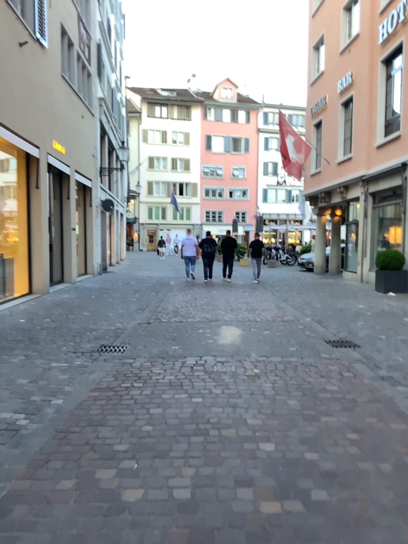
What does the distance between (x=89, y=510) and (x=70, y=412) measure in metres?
1.31

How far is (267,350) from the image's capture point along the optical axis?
4.98 meters

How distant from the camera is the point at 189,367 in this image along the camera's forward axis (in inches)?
172

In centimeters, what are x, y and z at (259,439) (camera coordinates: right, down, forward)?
(35, 108, 279)

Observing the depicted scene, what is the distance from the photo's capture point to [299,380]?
398 centimetres

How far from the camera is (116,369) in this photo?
4.32 metres

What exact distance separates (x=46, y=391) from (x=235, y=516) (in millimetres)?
2293

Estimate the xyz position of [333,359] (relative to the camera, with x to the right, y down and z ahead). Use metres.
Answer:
(1.35, 0.96, 4.63)

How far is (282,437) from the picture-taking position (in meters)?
2.82

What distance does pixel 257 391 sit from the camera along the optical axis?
3.70 metres

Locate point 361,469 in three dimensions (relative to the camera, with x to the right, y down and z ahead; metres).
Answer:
(0.86, 1.11, 2.44)

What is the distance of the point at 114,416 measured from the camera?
127 inches

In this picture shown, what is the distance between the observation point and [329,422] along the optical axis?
3061mm

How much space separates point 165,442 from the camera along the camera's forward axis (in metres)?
2.78

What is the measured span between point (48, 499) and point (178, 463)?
69cm
